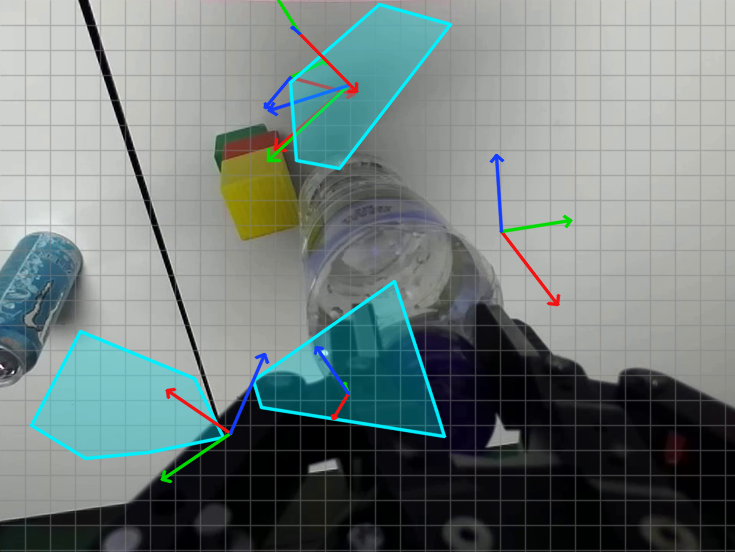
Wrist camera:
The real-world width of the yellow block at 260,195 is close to 5.1 cm.
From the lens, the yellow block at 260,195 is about 39.1 cm away.
